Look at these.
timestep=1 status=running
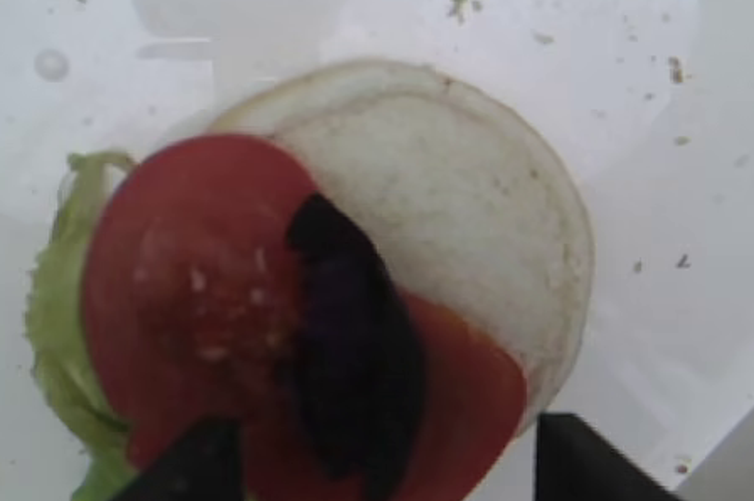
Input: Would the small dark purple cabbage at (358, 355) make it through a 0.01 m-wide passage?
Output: no
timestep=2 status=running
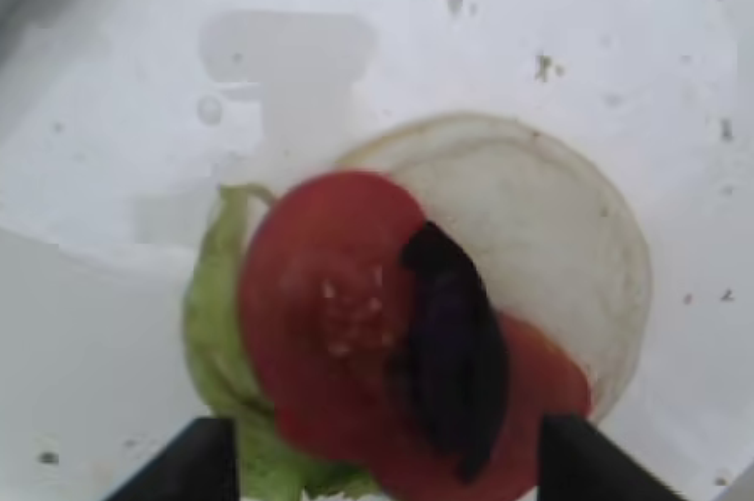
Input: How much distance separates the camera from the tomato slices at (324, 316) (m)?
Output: ~0.177 m
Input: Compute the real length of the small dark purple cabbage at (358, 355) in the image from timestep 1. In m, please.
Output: ~0.050 m
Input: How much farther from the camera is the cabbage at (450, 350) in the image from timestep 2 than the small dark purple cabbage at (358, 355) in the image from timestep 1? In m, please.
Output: 0.032 m
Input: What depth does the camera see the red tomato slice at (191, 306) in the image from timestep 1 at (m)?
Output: ~0.143 m
